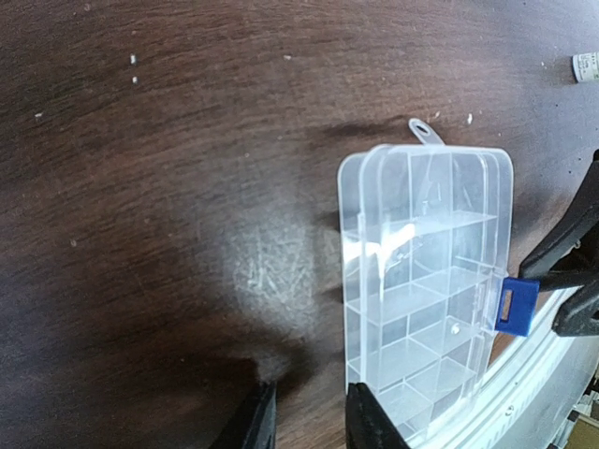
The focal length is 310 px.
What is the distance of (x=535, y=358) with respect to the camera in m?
0.22

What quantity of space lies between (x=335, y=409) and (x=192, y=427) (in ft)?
0.19

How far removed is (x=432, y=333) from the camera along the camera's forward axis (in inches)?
4.51

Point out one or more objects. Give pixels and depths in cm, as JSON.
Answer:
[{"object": "blue latch", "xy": [515, 307], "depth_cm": 10.8}, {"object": "table", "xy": [141, 235], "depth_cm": 7.4}, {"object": "organizer box", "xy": [426, 271], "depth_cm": 10.9}]

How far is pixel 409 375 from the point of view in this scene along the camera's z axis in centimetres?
11.3

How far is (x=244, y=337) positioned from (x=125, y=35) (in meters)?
0.09

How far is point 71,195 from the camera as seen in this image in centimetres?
6.4

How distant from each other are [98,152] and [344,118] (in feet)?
0.24

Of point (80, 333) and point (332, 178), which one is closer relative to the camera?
point (80, 333)

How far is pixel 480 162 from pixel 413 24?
0.06m

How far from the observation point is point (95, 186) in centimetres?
6.6

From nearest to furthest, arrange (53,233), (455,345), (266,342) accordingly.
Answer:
(53,233) → (266,342) → (455,345)

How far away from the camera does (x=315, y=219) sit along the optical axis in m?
0.10

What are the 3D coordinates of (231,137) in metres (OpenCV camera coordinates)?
(-0.020, -0.026, 0.081)

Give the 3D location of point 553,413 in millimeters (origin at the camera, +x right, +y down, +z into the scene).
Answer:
(399, 292, 345)

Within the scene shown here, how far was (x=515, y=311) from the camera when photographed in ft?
0.35

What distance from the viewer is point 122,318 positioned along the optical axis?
7.4 cm

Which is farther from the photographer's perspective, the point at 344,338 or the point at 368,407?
the point at 344,338
